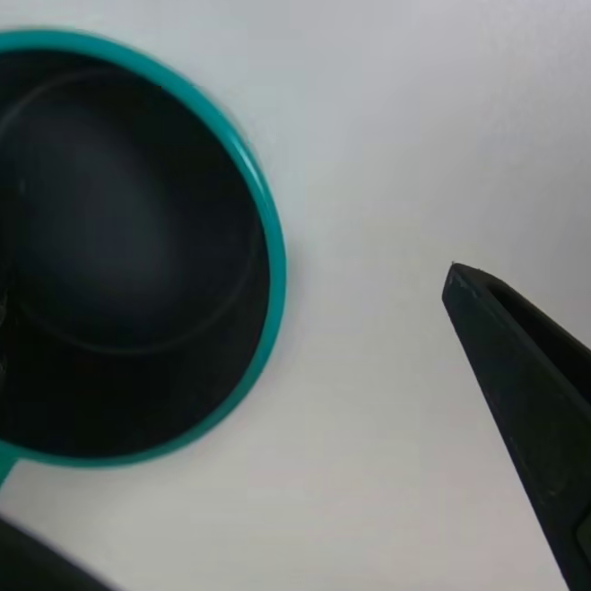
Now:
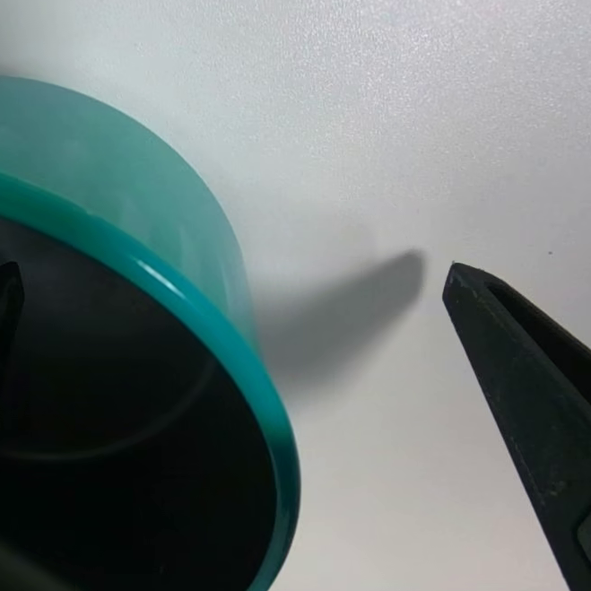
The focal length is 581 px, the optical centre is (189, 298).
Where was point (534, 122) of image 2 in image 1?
[480, 100]
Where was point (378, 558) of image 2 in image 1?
[381, 489]
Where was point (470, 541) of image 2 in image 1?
[461, 477]
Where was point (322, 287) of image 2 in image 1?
[331, 223]
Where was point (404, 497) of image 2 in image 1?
[401, 424]
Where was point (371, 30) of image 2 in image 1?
[363, 35]
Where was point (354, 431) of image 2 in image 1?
[357, 354]
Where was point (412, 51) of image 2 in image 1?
[391, 49]
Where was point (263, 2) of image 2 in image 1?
[291, 15]
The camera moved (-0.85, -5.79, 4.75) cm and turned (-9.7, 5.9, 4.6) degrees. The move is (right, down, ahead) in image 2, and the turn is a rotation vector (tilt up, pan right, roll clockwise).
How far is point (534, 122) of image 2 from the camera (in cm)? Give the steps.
Same point in image 1: (480, 100)
Lens distortion: small
Without the rotation = (480, 100) rotated by (9.7, -5.9, -4.6) degrees = (407, -27)
Shift in y = -27 - 122 = -149 px
Pixels from centre = -27 - 298 = -325 px
Depth = (focal length * move down - pixels from centre * move ahead) / shift = (581 * (-5.79) - (-325) * 4.75) / (-149) = (-3363.99 - (-1543.75)) / (-149) = -1820.24 / (-149) = 12.2 cm
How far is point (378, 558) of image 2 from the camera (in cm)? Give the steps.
Same point in image 1: (381, 489)
Lens distortion: small
Without the rotation = (381, 489) rotated by (9.7, -5.9, -4.6) degrees = (321, 369)
Shift in y = 369 - 558 = -189 px
Pixels from centre = 369 - 298 = 71 px
Depth = (focal length * move down - pixels from centre * move ahead) / shift = (581 * (-5.79) - 71 * 4.75) / (-189) = (-3363.99 - 337.25) / (-189) = -3701.24 / (-189) = 19.6 cm
